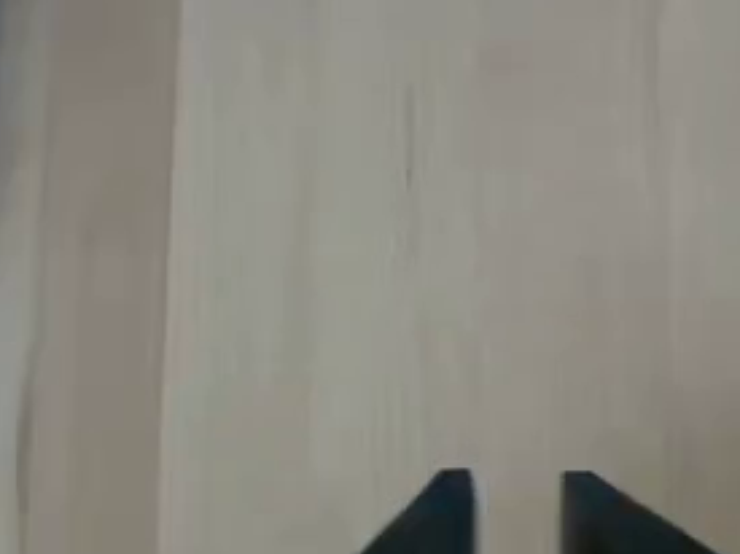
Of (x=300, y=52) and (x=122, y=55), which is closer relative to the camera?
(x=300, y=52)

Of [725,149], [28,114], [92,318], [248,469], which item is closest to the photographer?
[725,149]

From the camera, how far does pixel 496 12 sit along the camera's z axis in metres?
0.233

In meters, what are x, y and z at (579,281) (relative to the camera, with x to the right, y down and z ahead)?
(0.051, 0.001, 0.211)

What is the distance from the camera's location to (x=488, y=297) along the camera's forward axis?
21.8 centimetres

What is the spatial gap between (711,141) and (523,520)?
0.101 metres

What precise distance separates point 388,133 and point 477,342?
0.062 meters

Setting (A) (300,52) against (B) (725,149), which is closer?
(B) (725,149)

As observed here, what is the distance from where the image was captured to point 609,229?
0.211 metres

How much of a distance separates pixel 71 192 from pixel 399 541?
21.8 cm

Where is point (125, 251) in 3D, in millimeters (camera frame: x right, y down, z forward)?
(-71, -7, 261)

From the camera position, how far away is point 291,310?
0.237 meters

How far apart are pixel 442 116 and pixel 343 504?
0.341 feet

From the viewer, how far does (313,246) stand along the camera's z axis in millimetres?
239

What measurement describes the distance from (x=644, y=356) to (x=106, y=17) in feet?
0.630

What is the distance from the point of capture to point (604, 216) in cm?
21.2

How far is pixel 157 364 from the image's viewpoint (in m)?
0.250

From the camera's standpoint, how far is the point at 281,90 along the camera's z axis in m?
0.252

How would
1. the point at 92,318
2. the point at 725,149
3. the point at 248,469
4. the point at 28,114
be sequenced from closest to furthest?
the point at 725,149
the point at 248,469
the point at 92,318
the point at 28,114

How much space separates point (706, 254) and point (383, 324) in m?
0.081

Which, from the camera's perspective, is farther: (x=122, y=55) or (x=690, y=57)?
(x=122, y=55)

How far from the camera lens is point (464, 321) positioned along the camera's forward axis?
21.9cm

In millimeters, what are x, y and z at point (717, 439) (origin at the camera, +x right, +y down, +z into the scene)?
(79, 37, 192)
